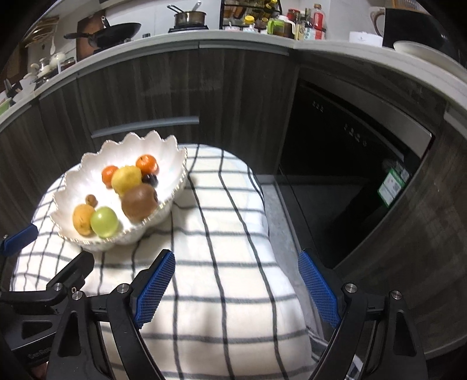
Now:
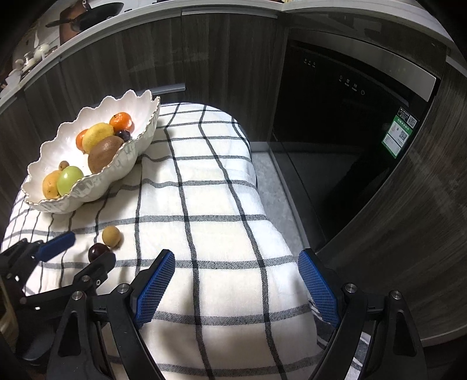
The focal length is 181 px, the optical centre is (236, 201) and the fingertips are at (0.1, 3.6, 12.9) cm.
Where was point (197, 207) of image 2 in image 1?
[222, 254]
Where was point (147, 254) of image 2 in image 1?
[184, 292]
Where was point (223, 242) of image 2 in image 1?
[244, 283]
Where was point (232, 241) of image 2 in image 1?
[251, 283]
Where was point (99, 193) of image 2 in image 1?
[137, 238]
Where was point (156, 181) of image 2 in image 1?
[186, 228]
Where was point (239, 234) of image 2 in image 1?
[256, 277]
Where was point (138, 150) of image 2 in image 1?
[172, 204]
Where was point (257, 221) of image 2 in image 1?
[270, 267]
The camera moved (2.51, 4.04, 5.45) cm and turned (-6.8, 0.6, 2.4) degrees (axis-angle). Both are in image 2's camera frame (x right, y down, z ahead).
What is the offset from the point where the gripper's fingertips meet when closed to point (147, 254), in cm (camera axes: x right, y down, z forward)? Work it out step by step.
Same point in image 1: (184, 292)
Lens distortion: too large to triangulate
Depth by eye ≈ 16.2 cm
Right of the camera ≈ -9.0 cm
Down from the camera ≈ 5.4 cm
From the fingertips = (right, down, depth) - fingertips = (-9.0, 5.4, 16.2) - (0.1, 3.6, 12.9) = (-9.1, 1.8, 3.3) cm
If I closed now, would that point be between the fingertips? no
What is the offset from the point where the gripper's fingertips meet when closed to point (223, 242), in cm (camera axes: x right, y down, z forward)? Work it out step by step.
Same point in image 1: (244, 283)
Lens distortion: small
With the camera's turn undone = (244, 283) rotated by (6.8, -0.6, -2.4) degrees = (245, 258)
Shift in x = 245 - 223 = 22 px
Pixels from centre = 245 - 236 = 9 px
Depth = (focal length · move right - pixels from centre · move ahead) / shift = (181 · 2.51 - 9 · 5.45) / 22 = (454.31 - 49.05) / 22 = 405.26 / 22 = 18.4 cm
Right of the camera = (x - centre x) · depth / focal length = (223 - 236) · 18.4 / 181 = -1.3 cm
Down from the camera = (y - centre y) · depth / focal length = (242 - 201) · 18.4 / 181 = 4.2 cm
From the fingertips = (right, down, depth) - fingertips = (-1.3, 4.2, 18.4) - (0.1, 3.6, 12.9) = (-1.4, 0.6, 5.5) cm
If I closed now, would that point be between the fingertips? no
